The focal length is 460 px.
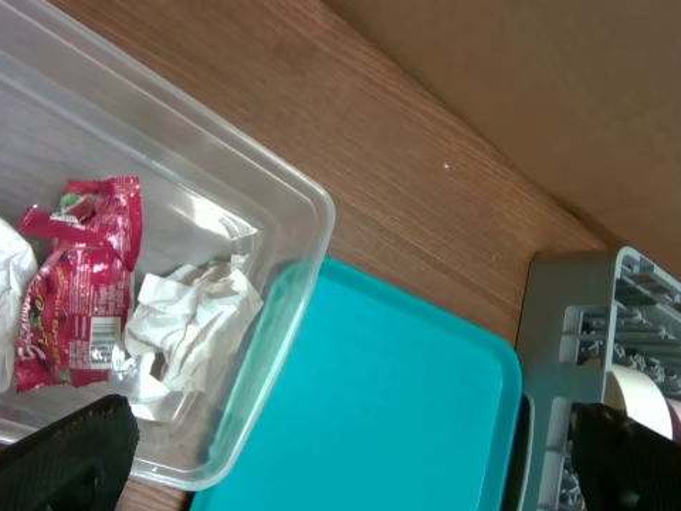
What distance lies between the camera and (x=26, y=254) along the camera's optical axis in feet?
0.895

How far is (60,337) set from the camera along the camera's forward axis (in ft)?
0.896

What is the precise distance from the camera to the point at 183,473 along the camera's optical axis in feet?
0.804

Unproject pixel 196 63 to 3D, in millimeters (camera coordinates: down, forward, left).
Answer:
(-154, 373, 115)

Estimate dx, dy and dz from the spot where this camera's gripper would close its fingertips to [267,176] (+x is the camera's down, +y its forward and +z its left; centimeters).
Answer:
(-8.4, 19.9, 4.8)

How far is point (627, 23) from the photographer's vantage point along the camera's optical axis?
1.123ft

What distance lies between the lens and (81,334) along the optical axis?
29.1cm

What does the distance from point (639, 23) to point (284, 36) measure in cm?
28.7

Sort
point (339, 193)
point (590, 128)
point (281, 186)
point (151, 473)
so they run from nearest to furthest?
1. point (151, 473)
2. point (281, 186)
3. point (339, 193)
4. point (590, 128)

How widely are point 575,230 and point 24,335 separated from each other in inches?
23.40

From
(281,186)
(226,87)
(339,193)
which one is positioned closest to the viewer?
(281,186)

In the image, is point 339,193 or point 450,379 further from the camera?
point 450,379

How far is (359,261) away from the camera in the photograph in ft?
1.390

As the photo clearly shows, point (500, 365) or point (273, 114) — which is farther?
point (500, 365)

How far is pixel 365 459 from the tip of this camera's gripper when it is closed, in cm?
33.7

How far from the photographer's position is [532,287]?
52.6 cm

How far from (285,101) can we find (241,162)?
140 millimetres

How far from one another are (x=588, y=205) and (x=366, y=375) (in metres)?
0.367

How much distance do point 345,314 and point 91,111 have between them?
246mm

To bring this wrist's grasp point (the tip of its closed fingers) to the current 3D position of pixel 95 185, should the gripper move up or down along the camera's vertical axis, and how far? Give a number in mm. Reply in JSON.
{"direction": "up", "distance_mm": 78}

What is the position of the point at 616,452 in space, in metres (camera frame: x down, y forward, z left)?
(0.035, 0.079, -0.049)

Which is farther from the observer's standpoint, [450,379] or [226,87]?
[450,379]

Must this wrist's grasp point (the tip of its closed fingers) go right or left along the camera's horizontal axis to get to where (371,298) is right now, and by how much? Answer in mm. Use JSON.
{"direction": "right", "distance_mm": 26}

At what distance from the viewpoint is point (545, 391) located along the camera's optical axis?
0.465m

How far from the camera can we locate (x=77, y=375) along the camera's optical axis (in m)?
0.277

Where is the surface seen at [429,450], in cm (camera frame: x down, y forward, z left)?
(18.5, 43.3, -8.5)

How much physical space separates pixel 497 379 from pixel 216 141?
0.378 meters
